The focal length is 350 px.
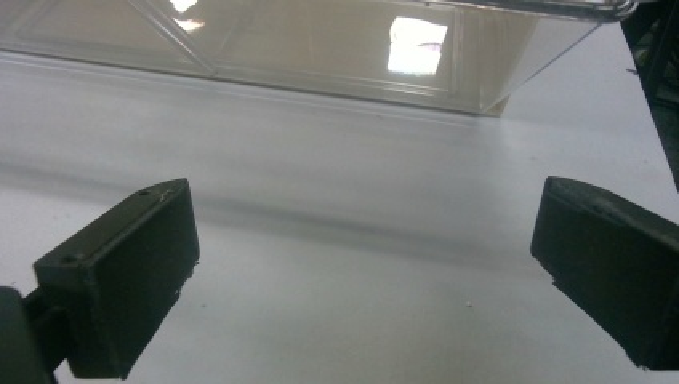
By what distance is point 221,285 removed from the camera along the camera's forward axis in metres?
0.126

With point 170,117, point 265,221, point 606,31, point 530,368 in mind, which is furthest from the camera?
point 606,31

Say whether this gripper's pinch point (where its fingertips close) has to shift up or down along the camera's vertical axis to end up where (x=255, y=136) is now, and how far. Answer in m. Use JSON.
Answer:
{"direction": "up", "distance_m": 0.031}

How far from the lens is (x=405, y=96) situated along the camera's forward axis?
16.7 centimetres

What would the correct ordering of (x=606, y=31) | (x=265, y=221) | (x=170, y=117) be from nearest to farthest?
(x=265, y=221) → (x=170, y=117) → (x=606, y=31)

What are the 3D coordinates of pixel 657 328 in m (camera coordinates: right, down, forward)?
(0.056, 0.024, 0.061)

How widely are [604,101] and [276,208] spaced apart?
0.537ft

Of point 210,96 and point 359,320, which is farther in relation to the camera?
point 210,96

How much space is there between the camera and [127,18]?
0.642 ft

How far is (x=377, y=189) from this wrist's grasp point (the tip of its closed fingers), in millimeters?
33

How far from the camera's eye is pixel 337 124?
0.161 meters

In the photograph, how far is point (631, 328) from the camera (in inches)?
2.55

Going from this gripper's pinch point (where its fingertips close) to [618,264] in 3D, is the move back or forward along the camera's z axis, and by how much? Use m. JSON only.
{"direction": "back", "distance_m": 0.047}

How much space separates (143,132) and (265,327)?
106mm

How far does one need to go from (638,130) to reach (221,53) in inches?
8.08

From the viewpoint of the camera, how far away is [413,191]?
0.143m

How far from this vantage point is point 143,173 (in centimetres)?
14.8

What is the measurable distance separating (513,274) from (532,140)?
65 mm

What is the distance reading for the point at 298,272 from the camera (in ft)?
0.419

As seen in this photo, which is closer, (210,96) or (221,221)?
(221,221)

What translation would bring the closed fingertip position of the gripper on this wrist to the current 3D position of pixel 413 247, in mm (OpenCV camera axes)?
(20, 15, 20)

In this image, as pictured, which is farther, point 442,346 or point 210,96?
point 210,96

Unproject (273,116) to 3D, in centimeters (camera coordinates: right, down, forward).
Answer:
(-3.1, -3.6, 16.3)

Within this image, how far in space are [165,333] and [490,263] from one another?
0.387 feet

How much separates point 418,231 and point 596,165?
0.085 metres

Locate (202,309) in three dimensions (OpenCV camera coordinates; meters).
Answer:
(-0.048, 0.041, 0.121)

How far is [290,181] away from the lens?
5.75 inches
